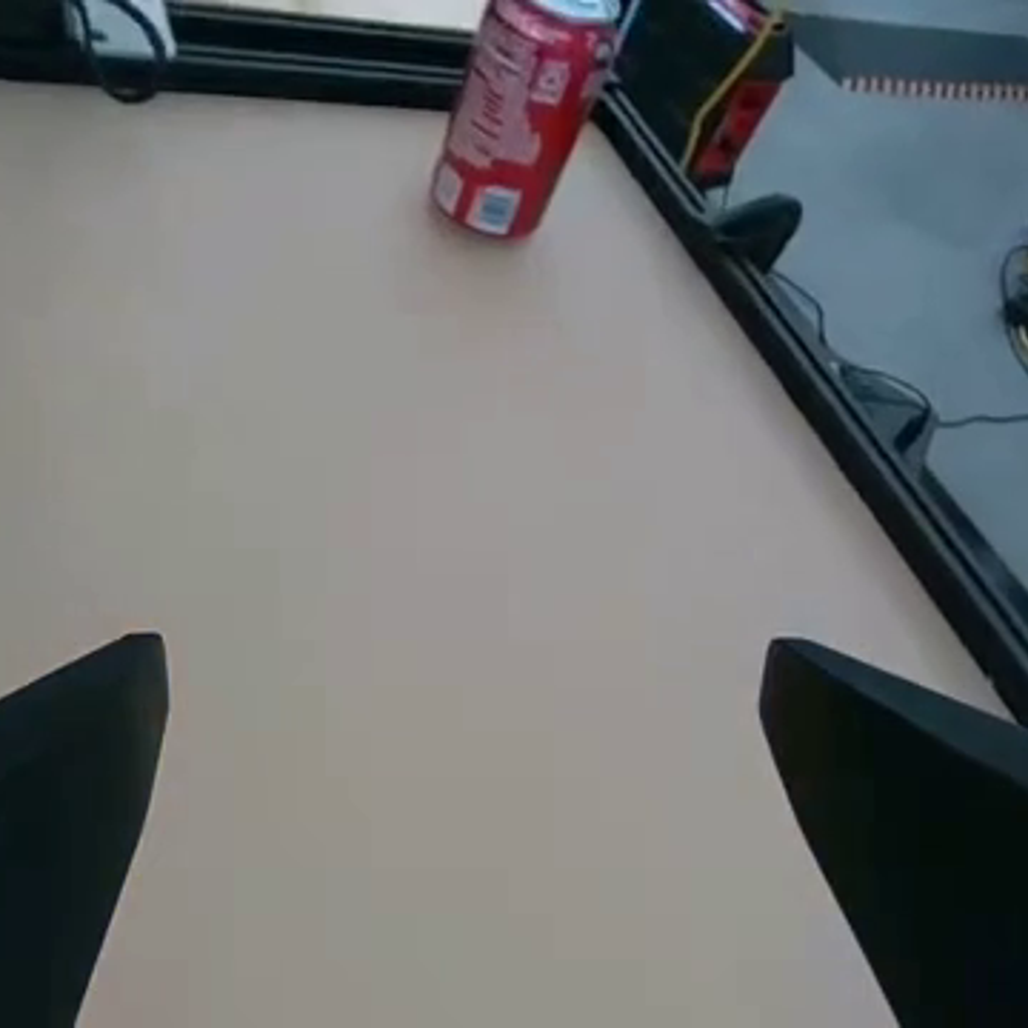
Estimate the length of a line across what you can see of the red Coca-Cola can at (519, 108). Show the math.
True size ≈ 6.0 cm
Edge pixels: (464, 91), (582, 127)
Apparent size = √((582 - 464)² + (127 - 91)²) = 123 px
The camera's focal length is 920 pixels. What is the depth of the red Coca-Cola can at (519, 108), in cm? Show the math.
Depth = focal length · true size / apparent size = 920 · 6.0 / 123 = 44.9 cm
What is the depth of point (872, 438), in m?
0.45
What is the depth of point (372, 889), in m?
0.28
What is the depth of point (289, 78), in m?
0.54
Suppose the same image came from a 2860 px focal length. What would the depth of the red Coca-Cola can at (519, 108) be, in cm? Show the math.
Depth = focal length · true size / apparent size = 2860 · 6.0 / 123 = 139.5 cm
